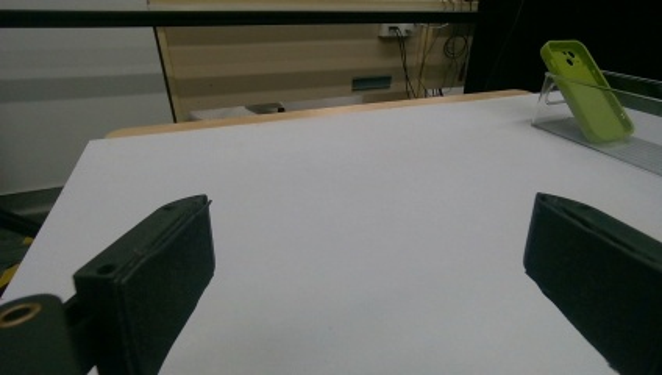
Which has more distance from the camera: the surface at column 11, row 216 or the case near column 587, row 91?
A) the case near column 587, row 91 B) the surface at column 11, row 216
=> B
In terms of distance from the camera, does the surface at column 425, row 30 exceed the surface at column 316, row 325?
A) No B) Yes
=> B
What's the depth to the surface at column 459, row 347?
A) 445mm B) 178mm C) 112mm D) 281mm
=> B
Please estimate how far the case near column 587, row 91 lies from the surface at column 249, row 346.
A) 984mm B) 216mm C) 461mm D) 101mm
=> C
